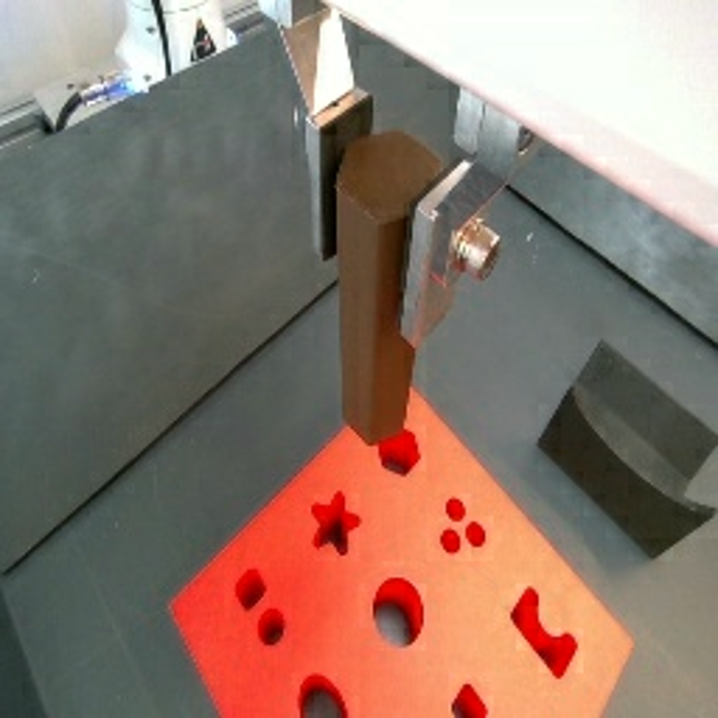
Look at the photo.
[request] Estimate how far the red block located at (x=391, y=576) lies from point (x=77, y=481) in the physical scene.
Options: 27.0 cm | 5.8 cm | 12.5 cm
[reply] 27.0 cm
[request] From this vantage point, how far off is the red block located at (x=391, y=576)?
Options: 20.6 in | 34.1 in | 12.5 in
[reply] 12.5 in
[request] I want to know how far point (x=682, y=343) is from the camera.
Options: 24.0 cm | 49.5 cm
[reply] 49.5 cm
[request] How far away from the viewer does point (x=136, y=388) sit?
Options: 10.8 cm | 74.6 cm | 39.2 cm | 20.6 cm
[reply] 39.2 cm
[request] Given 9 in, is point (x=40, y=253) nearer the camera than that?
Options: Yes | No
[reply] No
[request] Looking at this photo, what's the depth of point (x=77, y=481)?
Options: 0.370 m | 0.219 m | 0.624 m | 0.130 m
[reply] 0.370 m
